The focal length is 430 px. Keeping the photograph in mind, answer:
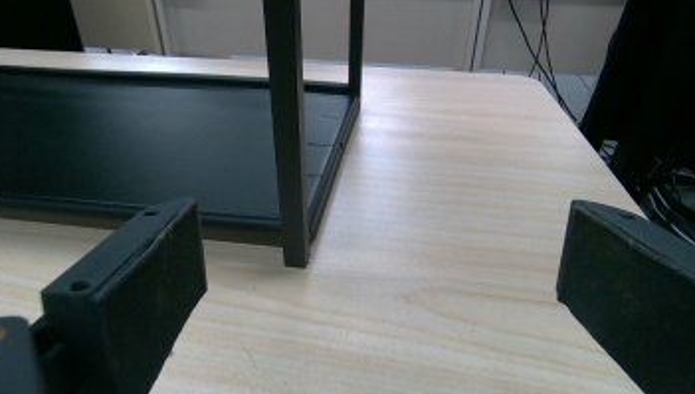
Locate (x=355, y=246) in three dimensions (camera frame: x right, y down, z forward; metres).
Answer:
(0.005, 0.034, 0.296)

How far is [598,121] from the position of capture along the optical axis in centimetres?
129.1

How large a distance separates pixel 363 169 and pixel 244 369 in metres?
0.217

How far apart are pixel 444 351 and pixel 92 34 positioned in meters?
2.032

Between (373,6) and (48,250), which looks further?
(373,6)

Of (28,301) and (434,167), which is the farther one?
(434,167)

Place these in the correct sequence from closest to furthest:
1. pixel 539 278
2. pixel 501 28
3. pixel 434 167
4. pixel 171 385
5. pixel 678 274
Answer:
pixel 678 274
pixel 171 385
pixel 539 278
pixel 434 167
pixel 501 28

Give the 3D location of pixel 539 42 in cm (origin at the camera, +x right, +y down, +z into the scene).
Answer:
(72.7, -58.5, 161.9)

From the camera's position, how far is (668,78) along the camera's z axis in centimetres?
108.6

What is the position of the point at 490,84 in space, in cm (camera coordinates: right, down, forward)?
(20.2, -16.0, 61.0)

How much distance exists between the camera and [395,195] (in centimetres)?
35.4

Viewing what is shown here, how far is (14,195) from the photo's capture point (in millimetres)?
305

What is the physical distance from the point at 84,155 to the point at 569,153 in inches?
17.58

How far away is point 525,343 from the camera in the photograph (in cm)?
23.1

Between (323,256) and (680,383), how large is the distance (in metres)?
0.227

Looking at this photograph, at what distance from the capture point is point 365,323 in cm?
23.9

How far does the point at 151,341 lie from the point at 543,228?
305 millimetres

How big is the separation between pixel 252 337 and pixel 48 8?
153.2 centimetres

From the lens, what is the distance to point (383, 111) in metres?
0.503

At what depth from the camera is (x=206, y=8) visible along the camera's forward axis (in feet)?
5.579

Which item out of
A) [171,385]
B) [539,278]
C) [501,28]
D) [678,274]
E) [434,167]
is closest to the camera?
[678,274]

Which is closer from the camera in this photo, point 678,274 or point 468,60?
point 678,274

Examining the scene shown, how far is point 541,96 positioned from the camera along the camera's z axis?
572 mm
